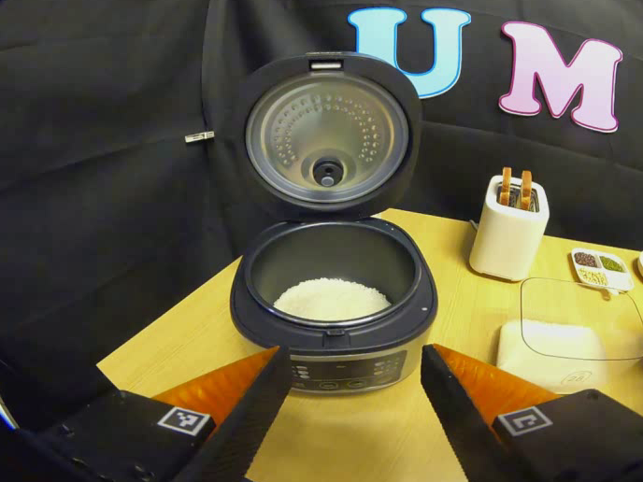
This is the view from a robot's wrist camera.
**Question:** Depth check: which is nearer the camera, point column 293, row 231 or point column 333, row 382?
**Answer:** Point column 333, row 382

**Question:** What's the depth of point column 298, row 393 in this frame, in mm?
**Answer:** 350 millimeters

**Question:** How far off is point column 396, row 158 from whoever took this picture, in mm?
**Answer:** 364 millimeters

**Question:** What's the range from the camera to point column 574, row 51, in mm?
**Answer:** 378 millimeters

**Question:** Say the depth of point column 421, row 401. (in mm)
**Answer:** 321 millimeters

**Question:** Check: point column 166, row 134 nearer than 2000 millimeters to camera?
**Answer:** Yes

**Question:** distance point column 166, row 134 and point column 293, row 231
(in mm)
**Answer:** 677 millimeters

